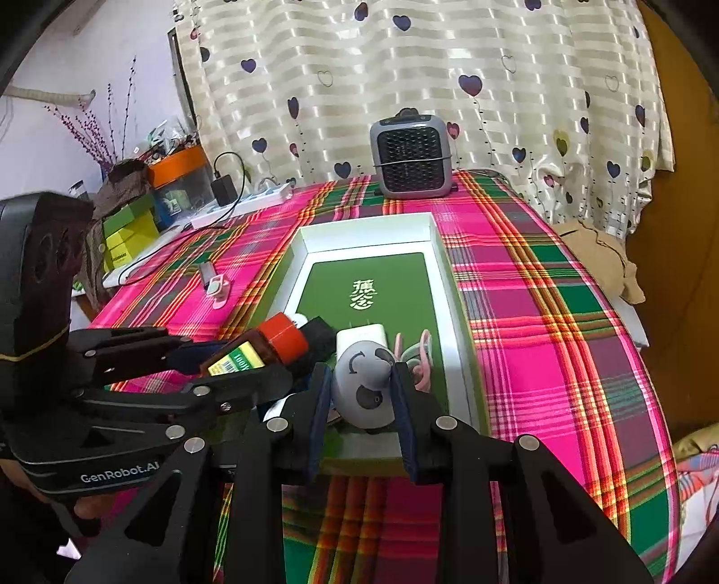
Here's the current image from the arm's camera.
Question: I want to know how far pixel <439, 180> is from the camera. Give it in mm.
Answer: 374 mm

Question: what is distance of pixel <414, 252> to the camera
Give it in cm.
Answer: 28.1 cm

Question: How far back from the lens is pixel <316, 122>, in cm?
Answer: 60.0 cm

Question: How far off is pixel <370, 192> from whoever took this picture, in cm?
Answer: 47.5 cm

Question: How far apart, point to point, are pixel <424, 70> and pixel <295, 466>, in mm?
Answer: 761 mm

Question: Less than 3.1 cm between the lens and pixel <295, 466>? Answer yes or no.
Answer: No

